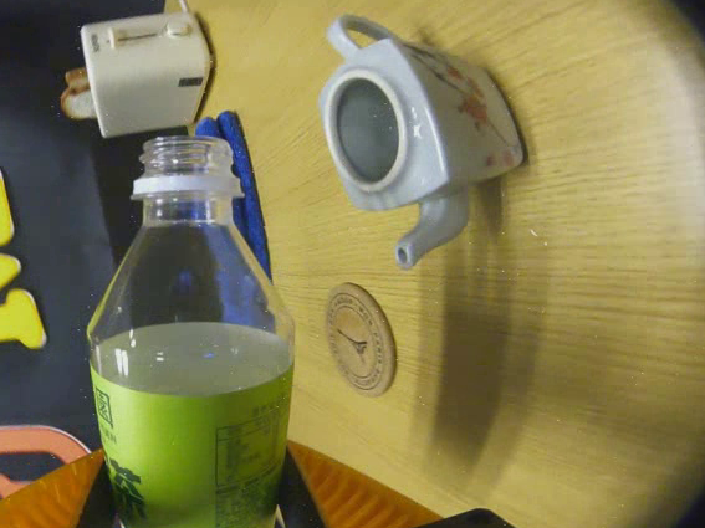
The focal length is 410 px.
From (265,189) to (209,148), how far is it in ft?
1.07

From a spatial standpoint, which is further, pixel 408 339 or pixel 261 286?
pixel 408 339

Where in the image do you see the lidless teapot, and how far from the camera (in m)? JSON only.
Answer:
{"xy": [407, 133], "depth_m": 0.126}

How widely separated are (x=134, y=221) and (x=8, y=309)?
274 mm

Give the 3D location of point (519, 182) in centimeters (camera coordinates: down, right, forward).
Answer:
(-4.1, 8.1, 17.1)

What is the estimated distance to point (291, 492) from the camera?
102 mm

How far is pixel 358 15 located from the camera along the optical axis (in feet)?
0.68

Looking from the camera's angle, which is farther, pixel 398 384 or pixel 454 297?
pixel 398 384

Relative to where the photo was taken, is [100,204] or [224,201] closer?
[224,201]

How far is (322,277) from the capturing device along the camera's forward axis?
355 mm

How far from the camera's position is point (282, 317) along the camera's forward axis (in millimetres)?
100

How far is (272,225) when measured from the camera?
16.52 inches

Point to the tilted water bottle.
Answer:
(193, 375)

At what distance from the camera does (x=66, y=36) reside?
0.45 meters

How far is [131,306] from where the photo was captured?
0.08m

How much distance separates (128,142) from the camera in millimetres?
534

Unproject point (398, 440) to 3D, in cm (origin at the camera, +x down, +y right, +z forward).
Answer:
(15.4, 4.8, 29.1)

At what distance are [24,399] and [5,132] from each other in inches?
21.27

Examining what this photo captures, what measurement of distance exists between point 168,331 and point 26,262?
0.59 metres
